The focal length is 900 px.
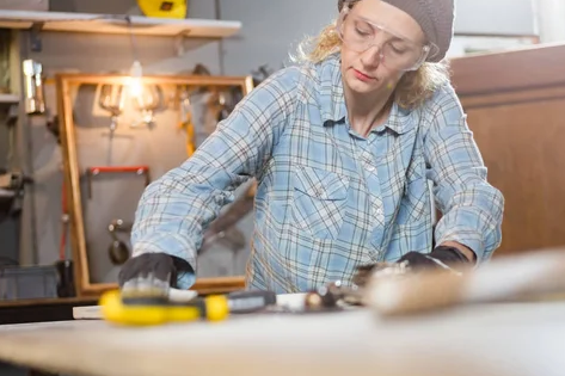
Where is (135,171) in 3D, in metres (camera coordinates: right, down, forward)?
(-0.75, -0.09, 4.57)

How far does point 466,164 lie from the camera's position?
1.92 meters

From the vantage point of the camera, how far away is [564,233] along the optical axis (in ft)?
11.1

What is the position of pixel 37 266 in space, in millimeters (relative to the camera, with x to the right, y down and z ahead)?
(-1069, 344, 3901)

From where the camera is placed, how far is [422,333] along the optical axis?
2.13 ft

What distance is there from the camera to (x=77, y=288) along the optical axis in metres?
4.19

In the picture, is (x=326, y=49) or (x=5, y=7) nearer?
(x=326, y=49)

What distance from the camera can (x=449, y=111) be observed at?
201 centimetres

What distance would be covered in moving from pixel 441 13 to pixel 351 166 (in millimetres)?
364

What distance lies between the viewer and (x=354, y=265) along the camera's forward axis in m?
1.91

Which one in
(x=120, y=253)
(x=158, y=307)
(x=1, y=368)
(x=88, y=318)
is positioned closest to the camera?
(x=158, y=307)

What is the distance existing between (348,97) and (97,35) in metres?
3.01

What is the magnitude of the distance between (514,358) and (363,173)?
1.44m

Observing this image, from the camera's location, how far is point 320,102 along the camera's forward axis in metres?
1.91

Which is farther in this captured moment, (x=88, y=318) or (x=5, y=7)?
(x=5, y=7)

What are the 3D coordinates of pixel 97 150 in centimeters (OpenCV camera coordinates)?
(-93, -19, 451)

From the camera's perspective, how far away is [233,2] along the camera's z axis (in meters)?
5.01

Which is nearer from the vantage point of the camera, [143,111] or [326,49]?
[326,49]

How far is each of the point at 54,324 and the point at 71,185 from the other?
118 inches

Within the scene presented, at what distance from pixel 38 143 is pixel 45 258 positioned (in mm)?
574

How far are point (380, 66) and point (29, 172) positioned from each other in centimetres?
302

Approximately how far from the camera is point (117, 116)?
4565 millimetres

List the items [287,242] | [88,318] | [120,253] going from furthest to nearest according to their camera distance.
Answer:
[120,253]
[287,242]
[88,318]
